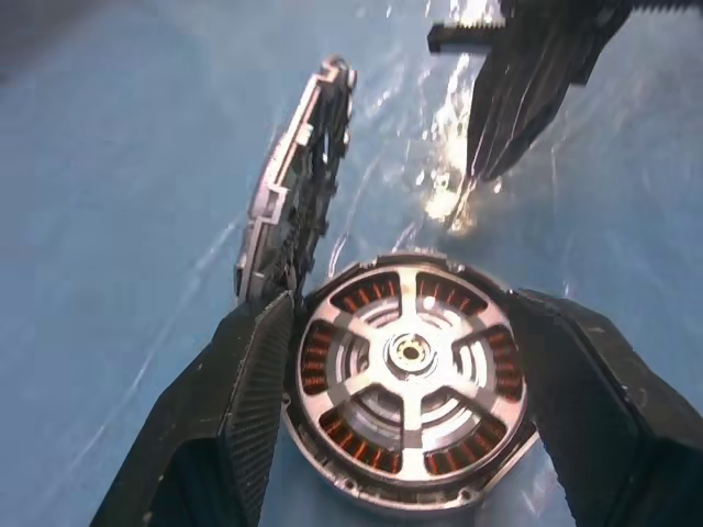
**Question:** The spot at pixel [258, 367] further away than the spoked rotor at pixel [406, 354]?
A) Yes
B) No
**Answer:** B

**Question:** Calculate the distance from the spoked rotor at pixel [406, 354] to the spot at pixel [258, 367].
A) 4.9 centimeters
B) 8.7 centimeters
**Answer:** B

**Question:** i need the depth for the spot at pixel [333, 434]
A) 7.7 centimeters
B) 14.0 centimeters
**Answer:** B

**Question:** Tell me if the spot at pixel [21, 376] is nearer to the camera than 40 centimeters.
A) No
B) Yes
**Answer:** B

**Question:** How far is the spot at pixel [74, 299] from me, looking through this camera?
A) 13.4 centimeters
B) 21.8 centimeters
**Answer:** B

**Question:** distance camera the spot at pixel [443, 233]
A) 22.6 centimeters
B) 37.7 centimeters
**Answer:** A

